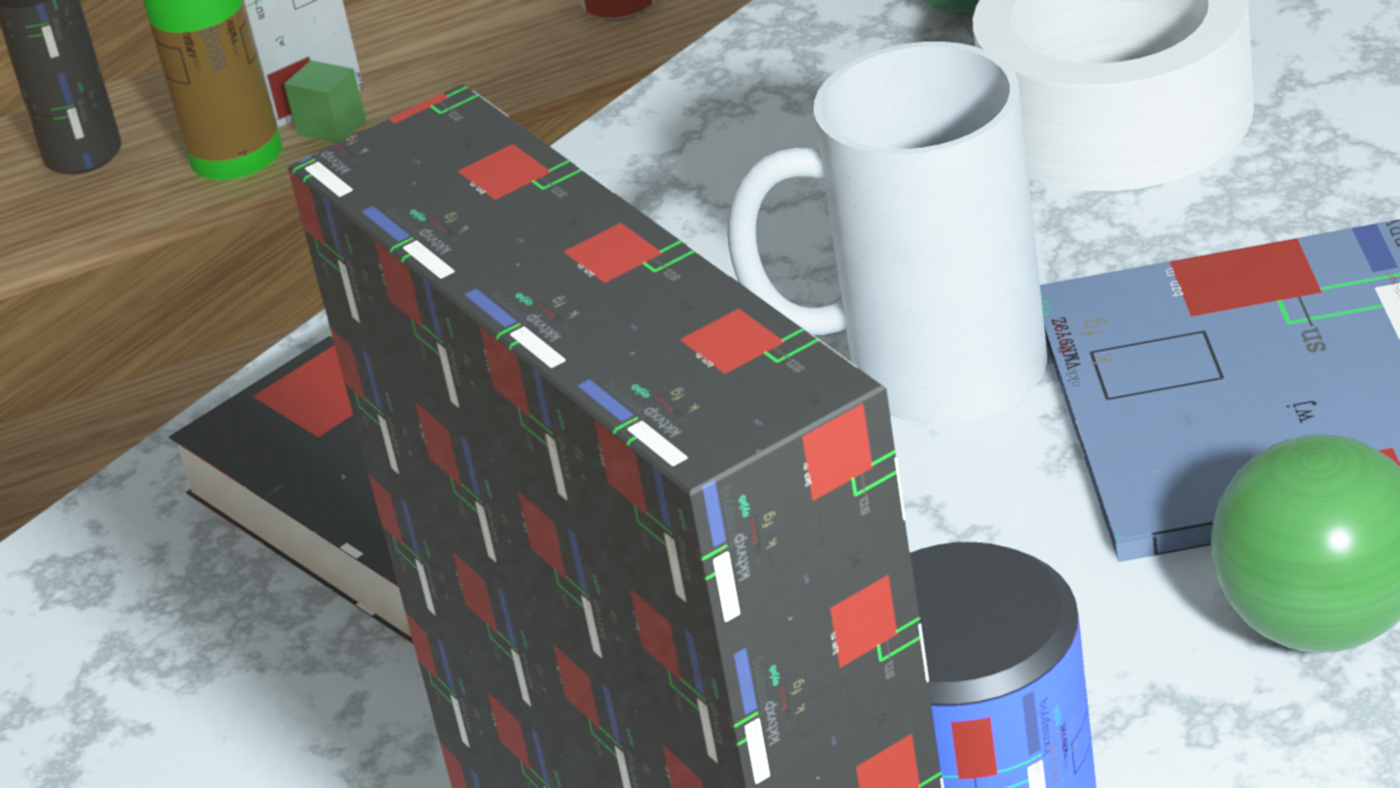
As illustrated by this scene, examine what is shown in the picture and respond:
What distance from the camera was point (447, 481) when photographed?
0.873 m

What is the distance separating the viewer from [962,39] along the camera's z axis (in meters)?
1.372

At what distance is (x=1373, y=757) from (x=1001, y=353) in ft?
0.716

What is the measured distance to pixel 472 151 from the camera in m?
0.859

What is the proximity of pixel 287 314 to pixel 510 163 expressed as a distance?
5.284ft

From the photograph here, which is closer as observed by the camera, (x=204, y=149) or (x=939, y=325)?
(x=939, y=325)

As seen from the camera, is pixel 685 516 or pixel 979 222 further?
pixel 979 222

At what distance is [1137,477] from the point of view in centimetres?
111.7

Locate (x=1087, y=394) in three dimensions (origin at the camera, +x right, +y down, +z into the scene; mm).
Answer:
(135, 0, 1156)

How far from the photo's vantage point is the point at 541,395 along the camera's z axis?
784mm

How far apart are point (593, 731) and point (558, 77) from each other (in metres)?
1.345

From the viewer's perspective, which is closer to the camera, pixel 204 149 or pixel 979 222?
pixel 979 222

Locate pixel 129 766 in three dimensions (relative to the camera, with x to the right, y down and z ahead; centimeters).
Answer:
(-18.7, 12.2, 108.9)

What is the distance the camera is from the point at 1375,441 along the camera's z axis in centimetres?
111.3

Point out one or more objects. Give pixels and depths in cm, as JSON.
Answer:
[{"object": "ball", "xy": [1312, 543], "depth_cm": 100.6}]

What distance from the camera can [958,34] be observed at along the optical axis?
1.376 meters

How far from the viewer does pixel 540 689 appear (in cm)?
88.6

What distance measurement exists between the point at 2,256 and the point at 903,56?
1075 millimetres
